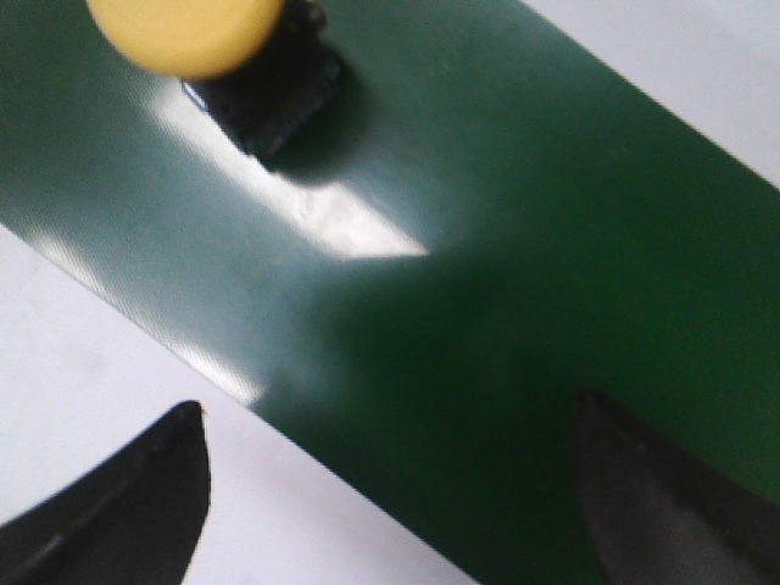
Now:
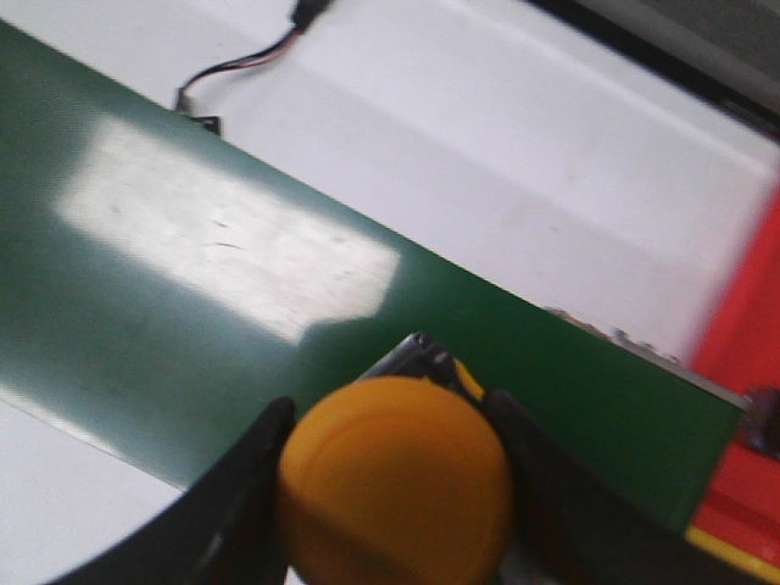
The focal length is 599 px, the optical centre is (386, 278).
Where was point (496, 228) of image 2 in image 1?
out of view
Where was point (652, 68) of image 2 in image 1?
out of view
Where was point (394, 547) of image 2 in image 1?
moved
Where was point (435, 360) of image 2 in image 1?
moved
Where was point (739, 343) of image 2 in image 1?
out of view
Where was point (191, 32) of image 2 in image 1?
out of view
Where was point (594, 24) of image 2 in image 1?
out of view
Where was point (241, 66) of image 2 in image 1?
out of view
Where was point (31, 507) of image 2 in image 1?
hidden
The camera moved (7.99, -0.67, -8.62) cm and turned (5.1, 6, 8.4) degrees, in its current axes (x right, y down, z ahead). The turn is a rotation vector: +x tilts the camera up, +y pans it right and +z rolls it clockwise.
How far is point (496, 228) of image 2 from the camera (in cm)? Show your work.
In image 1: out of view, so can't triangulate
Estimated depth ≈ 35.7 cm
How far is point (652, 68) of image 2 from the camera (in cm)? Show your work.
In image 1: out of view, so can't triangulate
Estimated depth ≈ 37.1 cm
